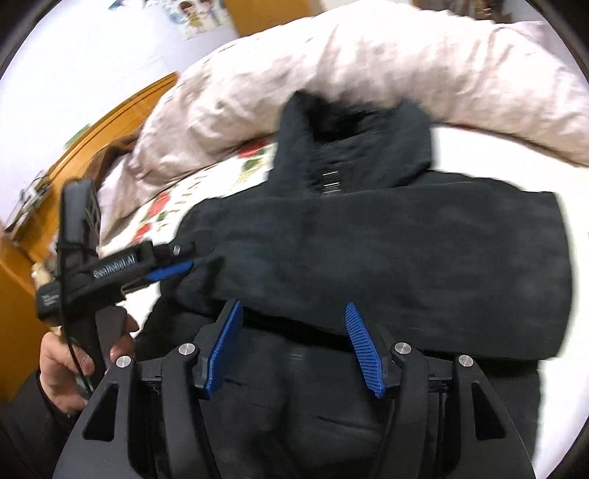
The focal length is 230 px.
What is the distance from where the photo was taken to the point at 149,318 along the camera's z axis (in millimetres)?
257

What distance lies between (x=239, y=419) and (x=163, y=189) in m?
0.692

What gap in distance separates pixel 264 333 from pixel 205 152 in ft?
1.824

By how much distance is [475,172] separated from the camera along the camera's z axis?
25.1cm

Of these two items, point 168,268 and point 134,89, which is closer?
point 168,268

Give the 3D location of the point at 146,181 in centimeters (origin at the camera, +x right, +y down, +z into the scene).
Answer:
(-48.2, -21.8, 61.4)

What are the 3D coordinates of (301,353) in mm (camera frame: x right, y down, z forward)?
(8, 89, 177)

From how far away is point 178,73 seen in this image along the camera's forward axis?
110.8 cm

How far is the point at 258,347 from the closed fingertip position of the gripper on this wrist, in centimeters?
8.8

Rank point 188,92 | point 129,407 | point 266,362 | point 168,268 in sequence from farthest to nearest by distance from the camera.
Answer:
1. point 188,92
2. point 168,268
3. point 266,362
4. point 129,407

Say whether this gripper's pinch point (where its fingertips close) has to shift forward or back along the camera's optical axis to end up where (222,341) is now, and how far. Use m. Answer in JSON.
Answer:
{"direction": "back", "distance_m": 0.050}

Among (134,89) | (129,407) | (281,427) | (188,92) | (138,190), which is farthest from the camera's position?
(134,89)

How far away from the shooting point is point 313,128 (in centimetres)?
38.1

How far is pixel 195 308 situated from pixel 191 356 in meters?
0.186

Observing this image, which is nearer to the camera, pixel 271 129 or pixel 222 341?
pixel 222 341

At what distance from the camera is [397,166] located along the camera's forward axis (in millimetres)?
233

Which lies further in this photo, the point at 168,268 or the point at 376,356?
the point at 168,268

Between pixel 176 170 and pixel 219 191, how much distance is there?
0.826 ft

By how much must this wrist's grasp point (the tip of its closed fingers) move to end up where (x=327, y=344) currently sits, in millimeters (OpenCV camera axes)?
(27, 43, 45)

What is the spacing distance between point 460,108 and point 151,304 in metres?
0.691

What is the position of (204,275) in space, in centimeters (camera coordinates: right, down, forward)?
(-9.3, 2.9, 22.8)

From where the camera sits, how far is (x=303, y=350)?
178mm

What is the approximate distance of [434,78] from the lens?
11.07 inches

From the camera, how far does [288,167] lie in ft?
1.053

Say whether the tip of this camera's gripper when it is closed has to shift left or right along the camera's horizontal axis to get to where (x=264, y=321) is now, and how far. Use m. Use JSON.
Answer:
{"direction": "left", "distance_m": 0.028}

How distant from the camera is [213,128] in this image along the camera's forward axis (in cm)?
50.2

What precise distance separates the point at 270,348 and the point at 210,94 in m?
0.589
